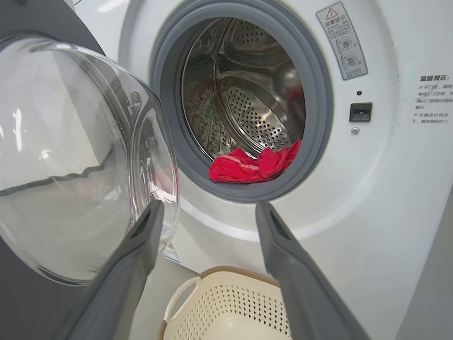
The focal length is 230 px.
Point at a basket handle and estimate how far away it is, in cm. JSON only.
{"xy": [195, 280], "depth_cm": 47.5}
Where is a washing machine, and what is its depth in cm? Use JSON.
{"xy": [346, 76], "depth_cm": 26.0}
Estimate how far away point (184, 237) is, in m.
0.595
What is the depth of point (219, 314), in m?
0.517
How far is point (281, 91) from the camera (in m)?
0.657
